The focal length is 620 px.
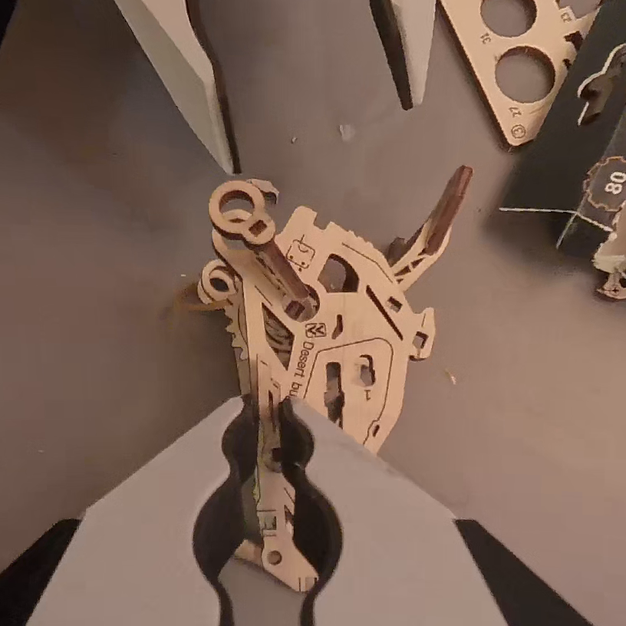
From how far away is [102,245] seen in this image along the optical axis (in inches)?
8.79

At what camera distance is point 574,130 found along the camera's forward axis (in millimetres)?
228

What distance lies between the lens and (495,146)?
0.245 meters

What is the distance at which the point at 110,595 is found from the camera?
72mm

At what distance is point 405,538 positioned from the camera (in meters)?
0.087

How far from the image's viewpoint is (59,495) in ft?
0.632
